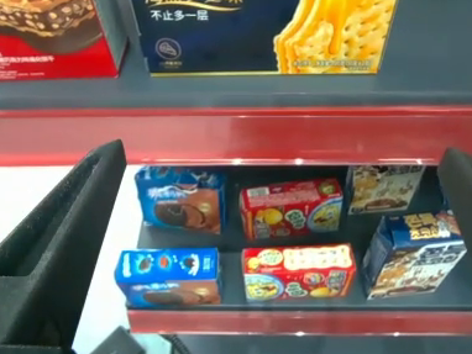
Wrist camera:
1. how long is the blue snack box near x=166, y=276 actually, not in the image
about 133 mm
